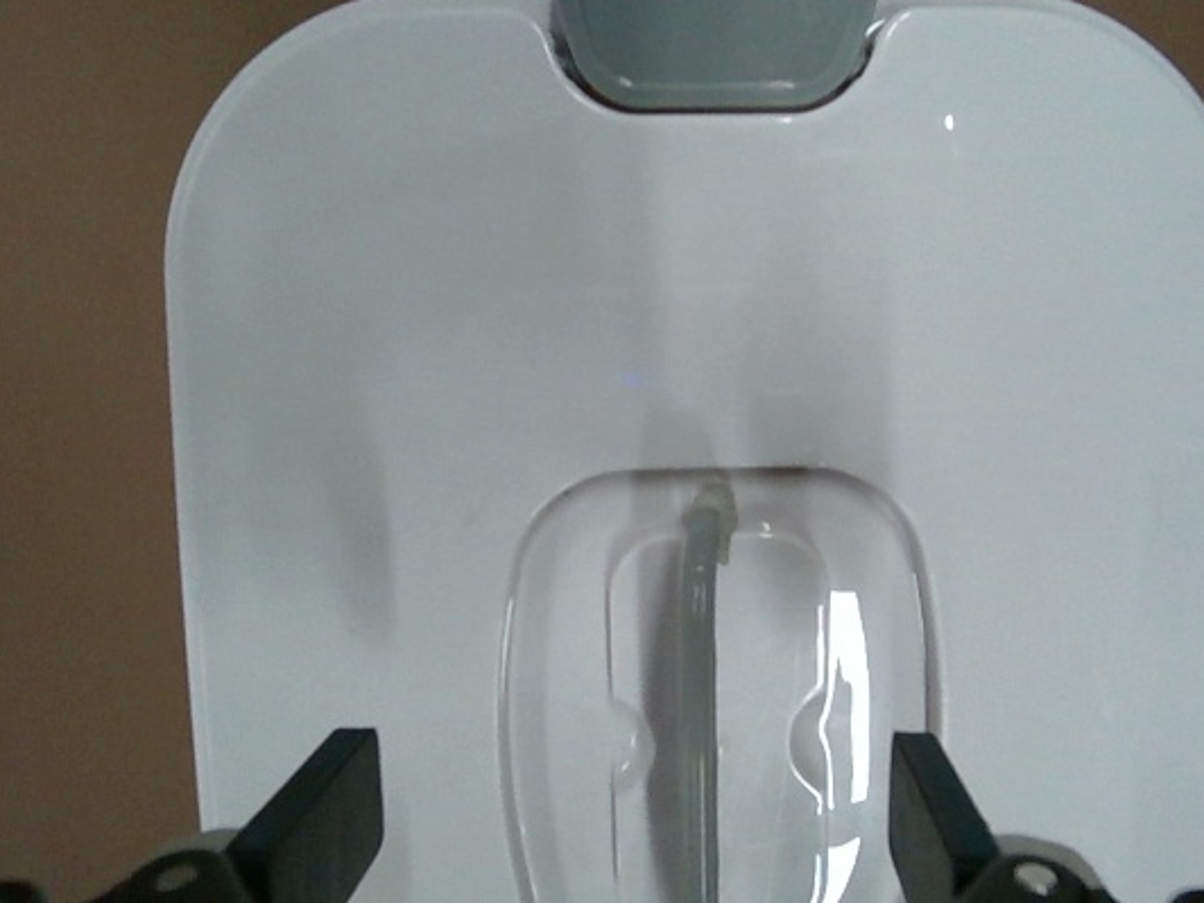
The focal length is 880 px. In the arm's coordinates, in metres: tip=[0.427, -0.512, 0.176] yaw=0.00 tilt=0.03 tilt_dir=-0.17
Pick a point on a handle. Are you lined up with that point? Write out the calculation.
Handle: at (700, 736)
Going straight down, the gripper lands at: (639, 713)
Error right in the picture ≈ 0.014 m
Error up in the picture ≈ -0.006 m
Picture right, in the arm's axes = (cos(yaw), sin(yaw)) = (cos(0.00), sin(0.00)) = (1.000, 0.000)
Picture up, in the arm's axes = (-sin(yaw), cos(yaw)) = (0.000, 1.000)
Move = error right * picture right + error up * picture up = 0.014 * (1.000, 0.000) + (-0.006) * (0.000, 1.000) = (0.014, -0.006) m
Target = tip + move = (0.427, -0.512) + (0.014, -0.006) = (0.441, -0.518) m
Length of the move = sqrt(0.014^2 + (-0.006)^2) = 0.015 m
Lined up (within 0.02 m)? 0.015 < 0.02, so yes
